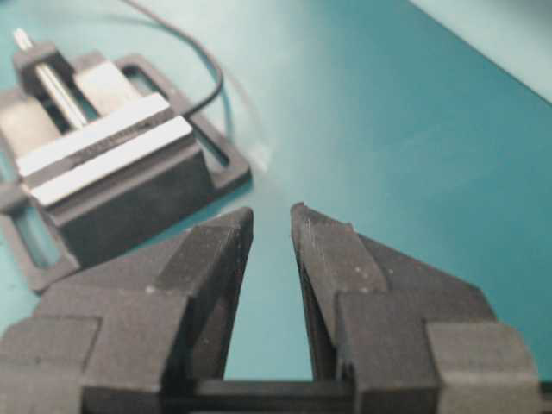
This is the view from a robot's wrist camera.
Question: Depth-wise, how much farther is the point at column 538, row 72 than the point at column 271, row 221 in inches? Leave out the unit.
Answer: 2.3

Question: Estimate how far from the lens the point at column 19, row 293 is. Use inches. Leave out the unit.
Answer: 13.2

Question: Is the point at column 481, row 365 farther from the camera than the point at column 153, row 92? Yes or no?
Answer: No.

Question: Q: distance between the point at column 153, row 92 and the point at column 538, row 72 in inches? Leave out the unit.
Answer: 11.8

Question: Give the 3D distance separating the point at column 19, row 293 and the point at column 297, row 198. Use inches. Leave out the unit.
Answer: 7.1

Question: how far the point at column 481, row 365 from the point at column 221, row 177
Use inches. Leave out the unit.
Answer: 12.4

